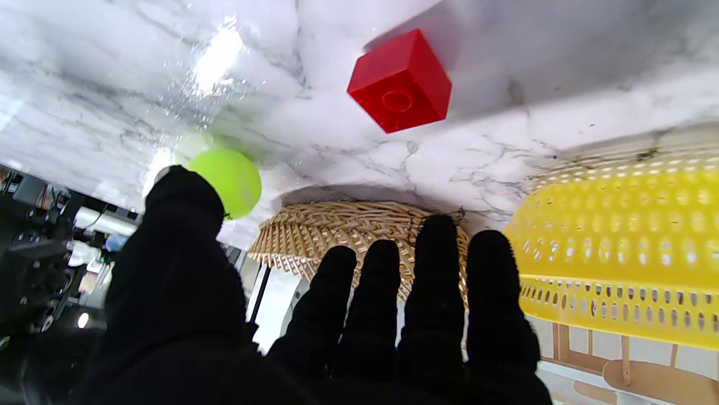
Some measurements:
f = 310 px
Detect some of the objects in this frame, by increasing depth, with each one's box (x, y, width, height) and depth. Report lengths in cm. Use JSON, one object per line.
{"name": "red toy block", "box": [347, 30, 105, 103], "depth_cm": 12.5}
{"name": "yellow plastic basket", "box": [506, 150, 213, 200], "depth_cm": 13.3}
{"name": "green ball", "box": [187, 148, 75, 71], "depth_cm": 25.3}
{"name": "brown wicker basket", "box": [248, 202, 221, 105], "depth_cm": 30.0}

